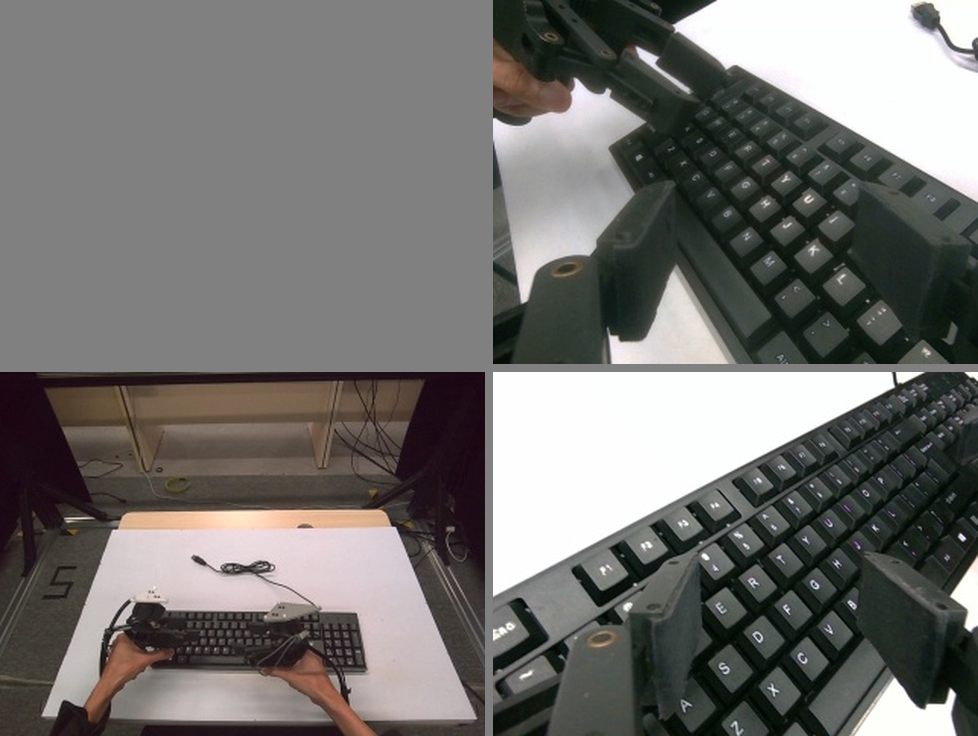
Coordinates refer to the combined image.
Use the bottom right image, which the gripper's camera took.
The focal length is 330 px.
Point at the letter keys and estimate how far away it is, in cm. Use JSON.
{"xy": [789, 629], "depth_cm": 14.1}
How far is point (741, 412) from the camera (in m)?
0.228
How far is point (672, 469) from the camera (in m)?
0.187
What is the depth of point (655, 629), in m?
0.068
